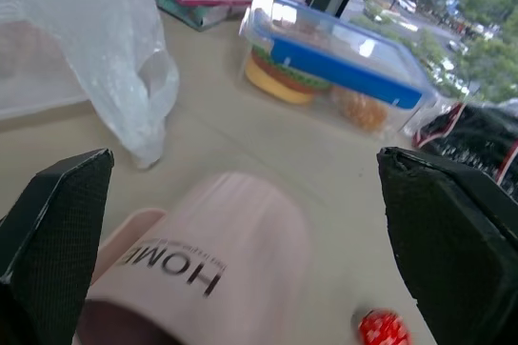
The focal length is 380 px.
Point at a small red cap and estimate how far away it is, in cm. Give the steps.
Pixel: (382, 334)
Edges: (359, 334), (409, 334)
Size in pixels = 409 − 359 = 50 px
Actual size ≈ 2.7 cm
Depth = focal length × actual size / size in pixels = 380 × 2.7 / 50 = 20.5 cm
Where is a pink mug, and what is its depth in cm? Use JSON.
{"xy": [214, 273], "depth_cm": 13.7}
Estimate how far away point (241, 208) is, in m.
0.17
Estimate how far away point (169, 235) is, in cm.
15.7
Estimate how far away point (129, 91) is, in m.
0.24
